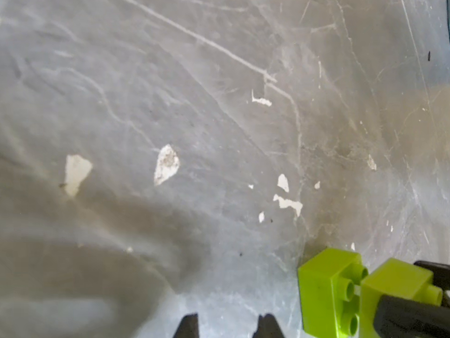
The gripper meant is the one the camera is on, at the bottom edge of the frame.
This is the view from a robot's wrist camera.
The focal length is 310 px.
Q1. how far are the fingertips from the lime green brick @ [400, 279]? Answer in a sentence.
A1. I estimate 8.7 centimeters.

